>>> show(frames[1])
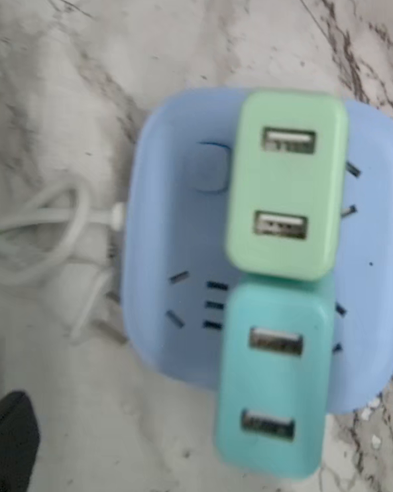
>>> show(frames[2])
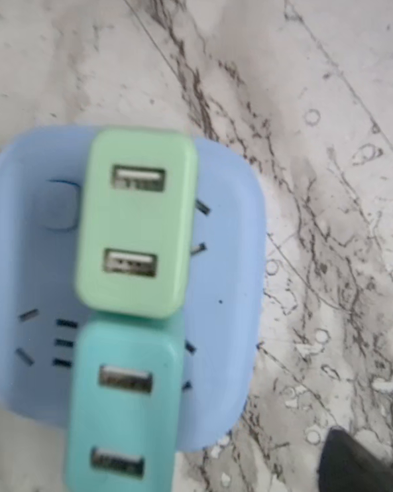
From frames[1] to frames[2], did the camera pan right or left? right
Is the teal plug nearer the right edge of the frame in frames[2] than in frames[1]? no
